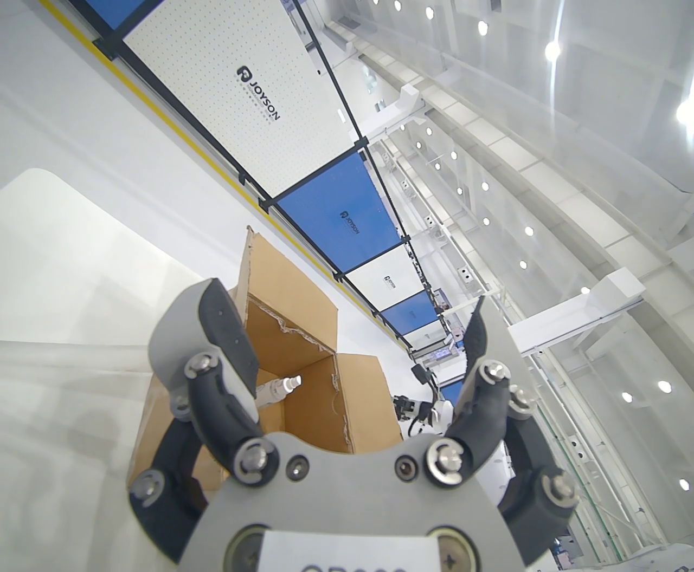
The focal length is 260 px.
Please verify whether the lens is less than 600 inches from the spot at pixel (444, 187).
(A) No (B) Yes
B
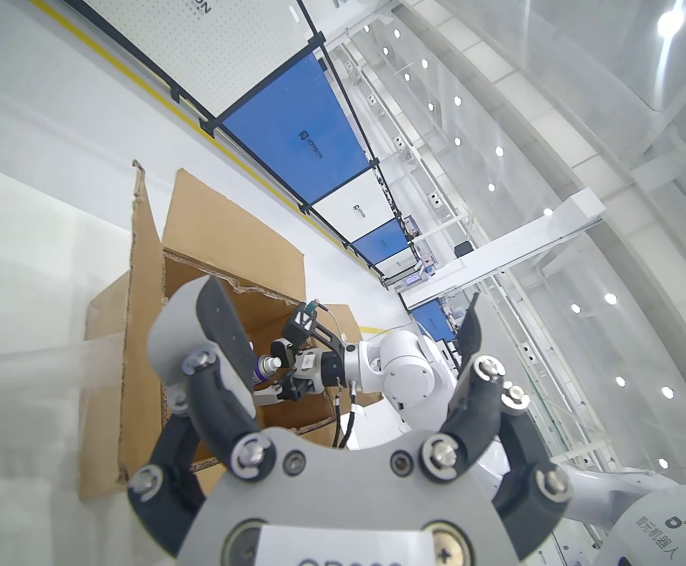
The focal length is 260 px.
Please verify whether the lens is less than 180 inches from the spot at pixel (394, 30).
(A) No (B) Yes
A
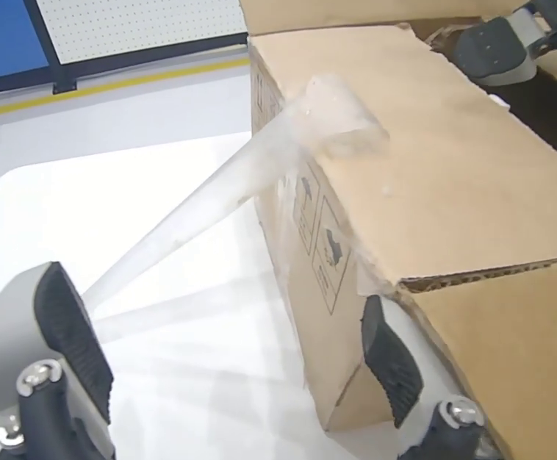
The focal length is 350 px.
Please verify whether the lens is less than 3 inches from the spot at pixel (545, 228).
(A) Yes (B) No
B
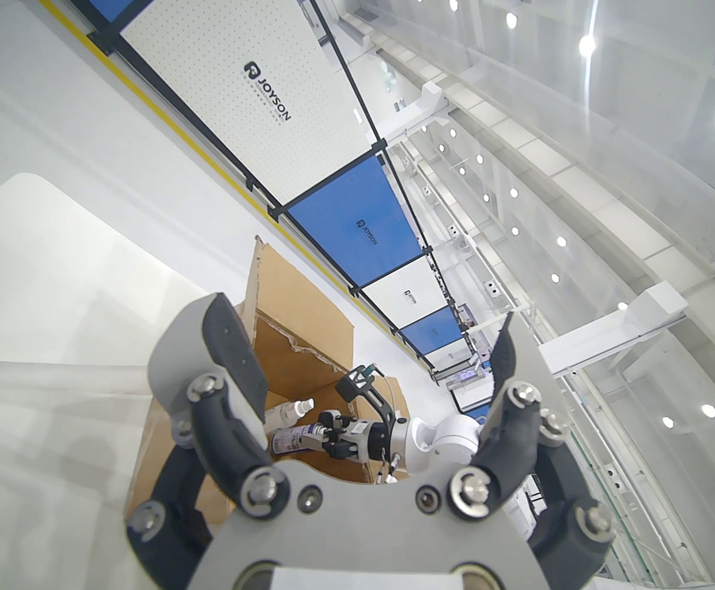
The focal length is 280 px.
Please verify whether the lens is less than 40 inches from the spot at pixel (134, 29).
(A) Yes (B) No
B
